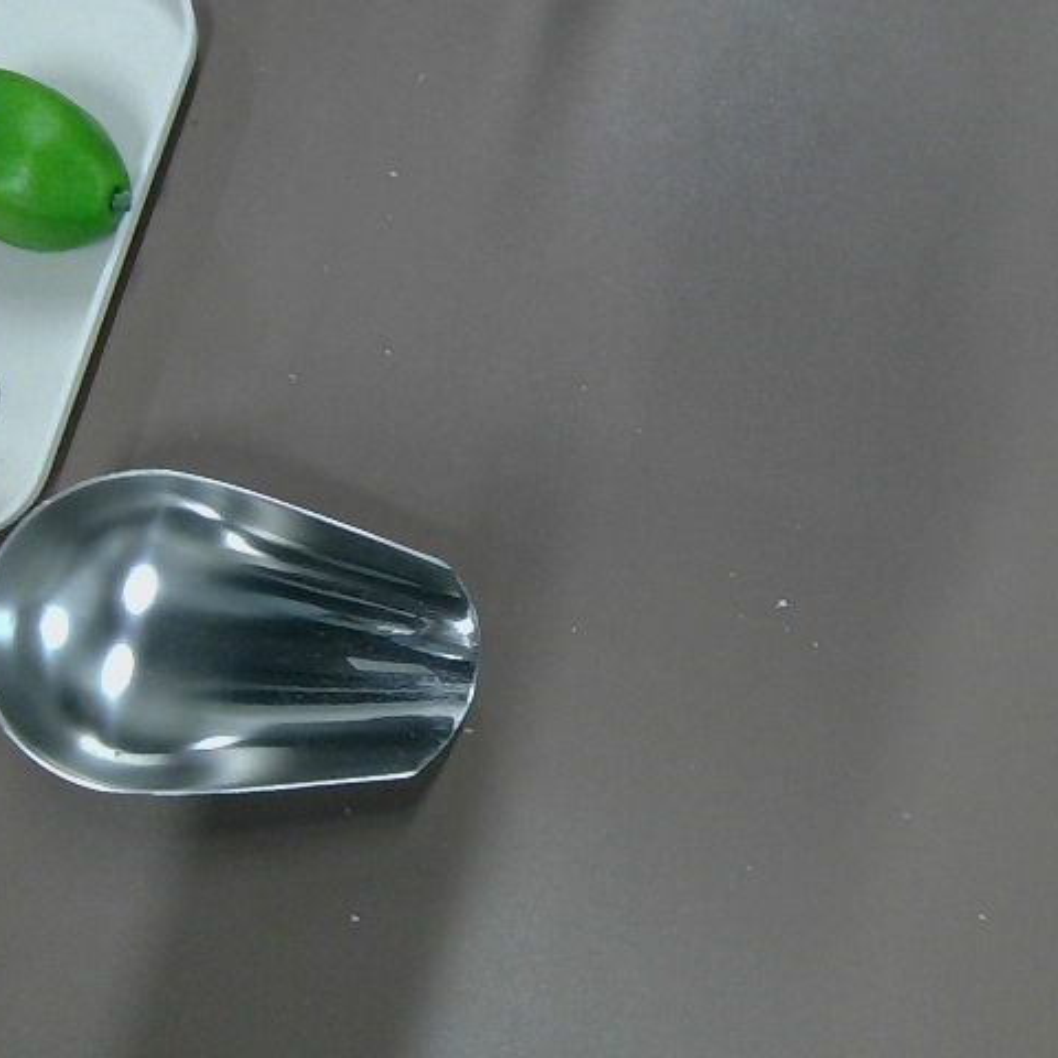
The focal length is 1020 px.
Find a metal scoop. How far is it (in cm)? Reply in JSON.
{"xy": [186, 633], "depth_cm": 32.9}
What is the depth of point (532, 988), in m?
0.336
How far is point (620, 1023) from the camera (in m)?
0.334
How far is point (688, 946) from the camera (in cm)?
33.6
